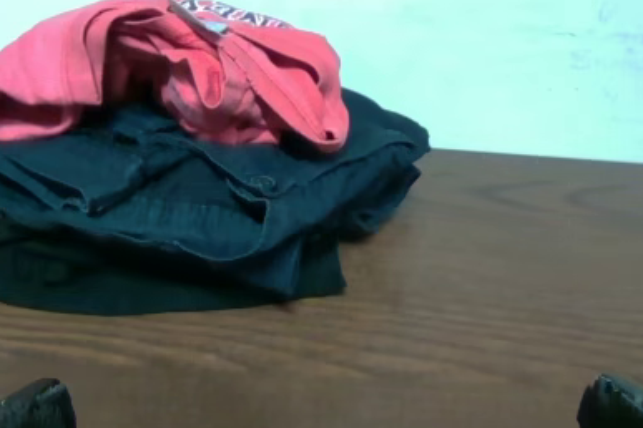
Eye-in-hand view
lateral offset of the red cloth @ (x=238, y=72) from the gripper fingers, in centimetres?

5.3 cm left

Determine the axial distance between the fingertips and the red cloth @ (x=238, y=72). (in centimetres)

24.9 cm

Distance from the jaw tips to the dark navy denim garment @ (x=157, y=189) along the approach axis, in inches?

8.5 in

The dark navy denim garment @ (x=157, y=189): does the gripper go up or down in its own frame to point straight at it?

Down

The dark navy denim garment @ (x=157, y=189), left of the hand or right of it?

Left

